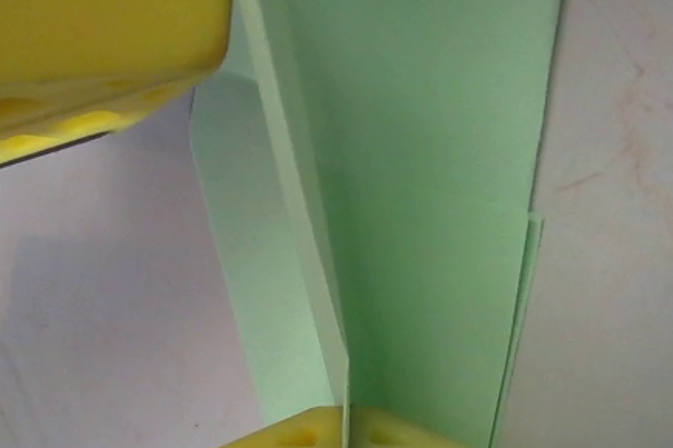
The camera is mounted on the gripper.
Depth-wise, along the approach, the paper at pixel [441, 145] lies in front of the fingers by 0.02m.
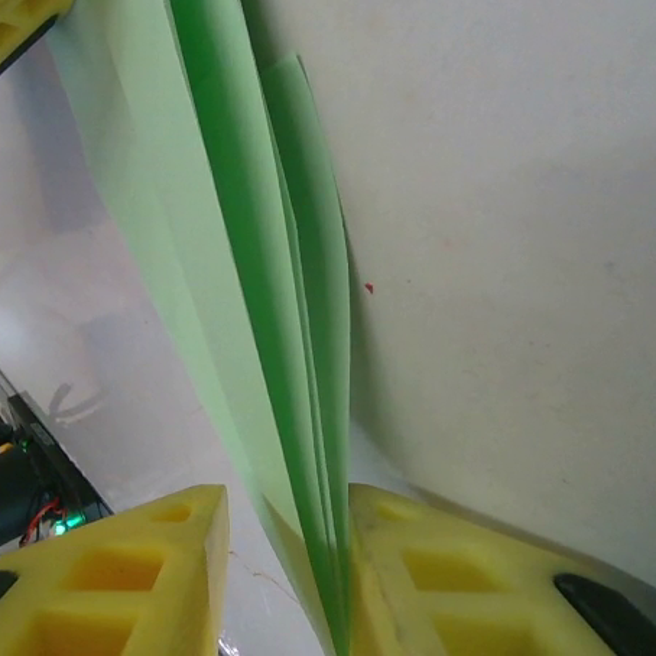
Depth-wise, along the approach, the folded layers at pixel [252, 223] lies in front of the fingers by 0.01m.
